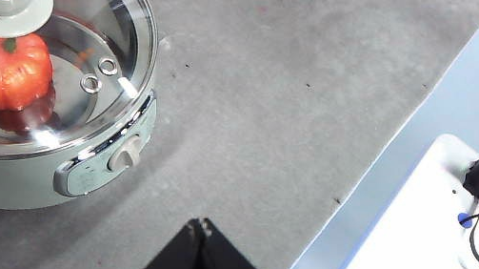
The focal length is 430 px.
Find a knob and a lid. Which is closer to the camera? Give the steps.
Knob: pixel (126, 156), depth ~ 39.2 cm
Lid: pixel (98, 31), depth ~ 46.2 cm
Compare the depths: 39.2 < 46.2
Closer: knob
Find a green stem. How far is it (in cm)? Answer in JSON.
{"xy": [9, 45], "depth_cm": 39.7}
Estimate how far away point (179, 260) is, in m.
0.100
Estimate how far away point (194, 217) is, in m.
0.466
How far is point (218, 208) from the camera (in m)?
0.476
